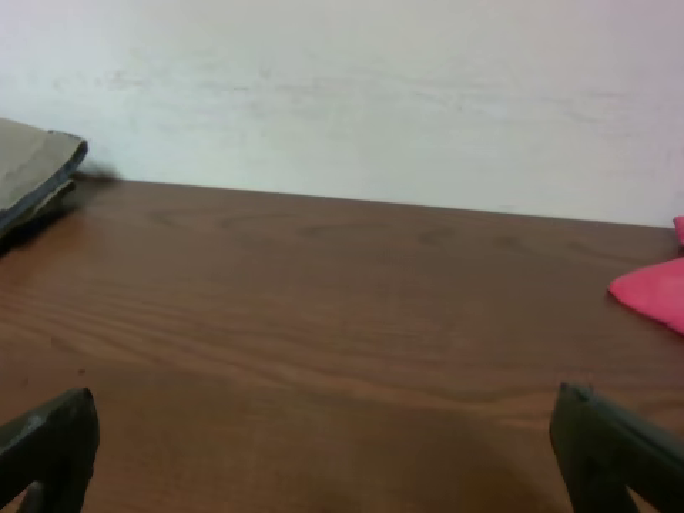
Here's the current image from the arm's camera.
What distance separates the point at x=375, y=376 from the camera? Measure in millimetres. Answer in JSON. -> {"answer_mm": 342}
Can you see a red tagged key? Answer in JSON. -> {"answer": false}
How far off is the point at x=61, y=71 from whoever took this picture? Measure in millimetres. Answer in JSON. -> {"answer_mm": 591}
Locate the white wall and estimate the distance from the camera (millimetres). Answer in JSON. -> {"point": [325, 86], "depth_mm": 545}
